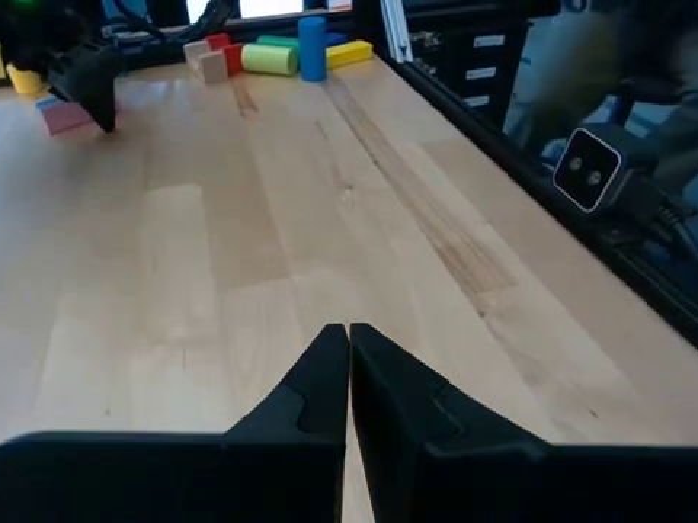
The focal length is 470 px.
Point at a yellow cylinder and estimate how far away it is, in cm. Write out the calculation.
Location: (265, 58)
Edges: (241, 56), (296, 62)
Size in the image = sqrt((296 - 241)^2 + (62 - 56)^2) = 55 px
True size ≈ 6.5 cm
Depth = focal length * true size / size in the image = 470 * 6.5 / 55 = 55.5 cm
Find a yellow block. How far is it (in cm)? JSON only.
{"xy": [355, 51], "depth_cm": 54.6}
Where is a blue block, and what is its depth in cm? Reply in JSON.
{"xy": [313, 71], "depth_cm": 50.8}
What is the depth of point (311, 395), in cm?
7.0
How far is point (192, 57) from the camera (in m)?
0.548
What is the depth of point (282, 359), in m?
0.239
